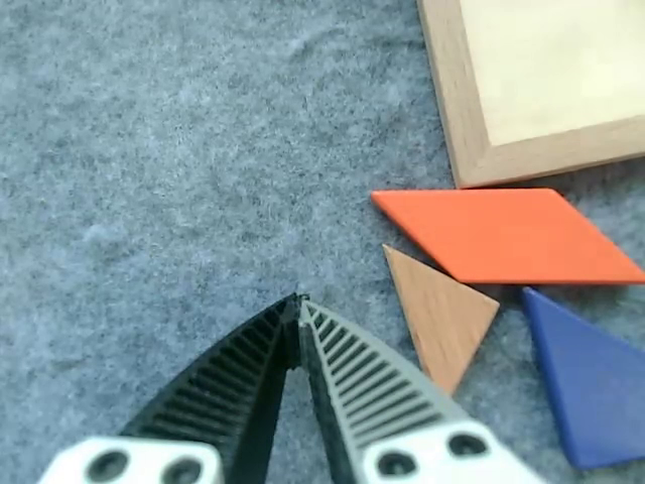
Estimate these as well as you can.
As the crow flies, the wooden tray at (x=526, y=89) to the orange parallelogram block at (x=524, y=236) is 4.2 centimeters.
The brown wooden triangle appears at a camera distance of 12.0 centimeters.
